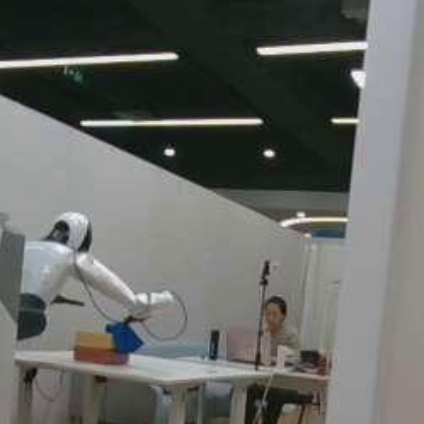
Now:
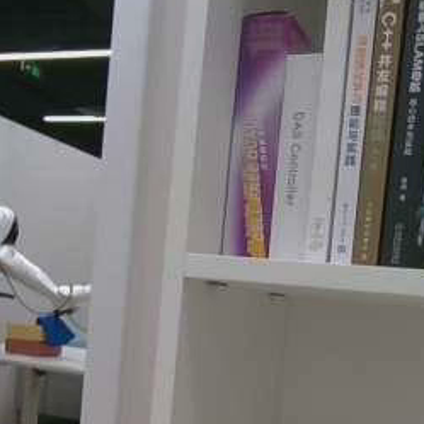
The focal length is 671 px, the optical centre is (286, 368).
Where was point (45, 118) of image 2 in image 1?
[82, 122]
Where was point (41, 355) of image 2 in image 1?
[110, 362]
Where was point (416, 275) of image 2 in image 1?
out of view
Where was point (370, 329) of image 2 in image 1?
out of view
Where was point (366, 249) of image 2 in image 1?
out of view
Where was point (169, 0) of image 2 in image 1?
out of view
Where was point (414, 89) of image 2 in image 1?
out of view
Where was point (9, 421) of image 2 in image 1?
out of view
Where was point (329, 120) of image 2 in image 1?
out of view
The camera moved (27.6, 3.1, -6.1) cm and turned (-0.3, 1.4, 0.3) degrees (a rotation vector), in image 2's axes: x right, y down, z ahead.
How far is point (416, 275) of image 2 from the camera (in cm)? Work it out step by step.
Match in image 1: out of view, so can't triangulate
Depth by eye ≈ 44.6 cm
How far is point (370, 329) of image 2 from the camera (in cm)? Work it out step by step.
Match in image 1: out of view, so can't triangulate
Depth by eye ≈ 68.9 cm
